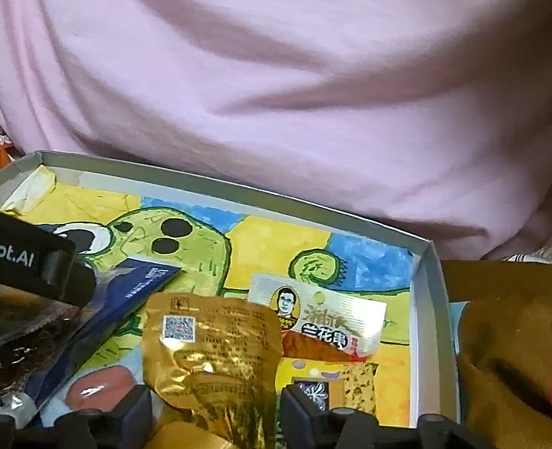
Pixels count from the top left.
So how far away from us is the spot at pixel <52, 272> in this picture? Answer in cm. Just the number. 11.7
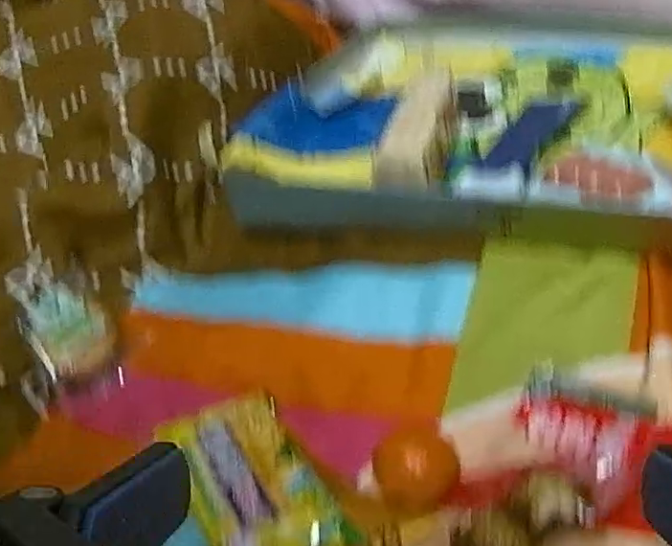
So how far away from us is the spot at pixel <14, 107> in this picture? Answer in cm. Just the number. 45.7
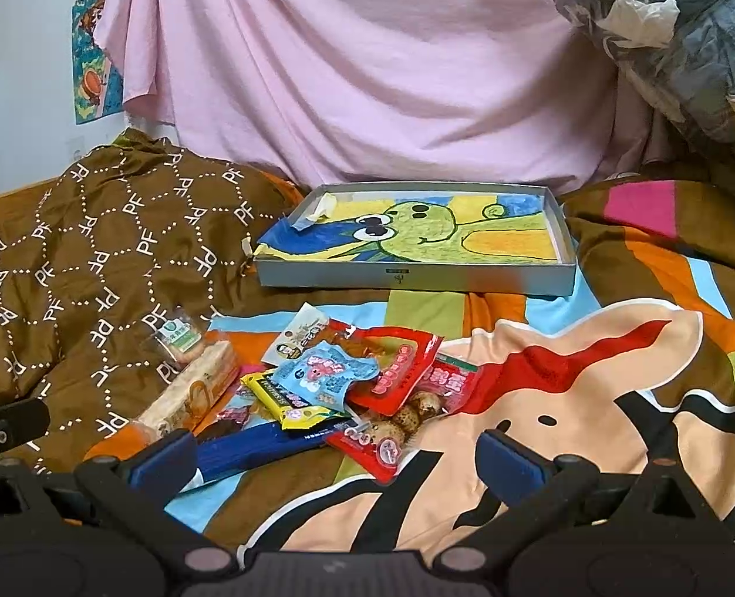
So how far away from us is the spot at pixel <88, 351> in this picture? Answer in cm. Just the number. 38.0
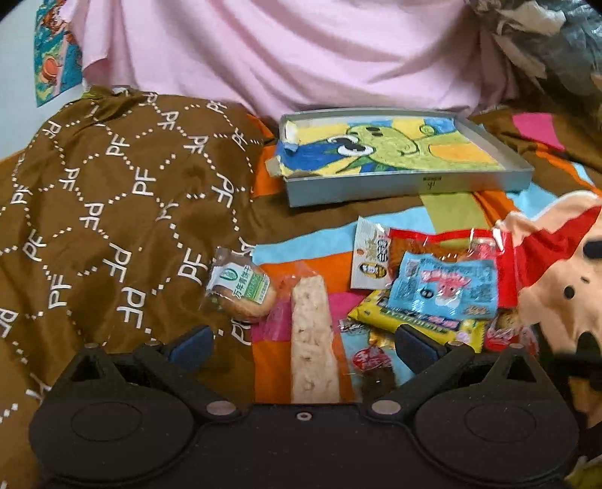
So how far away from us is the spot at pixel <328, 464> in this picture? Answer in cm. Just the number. 4.3
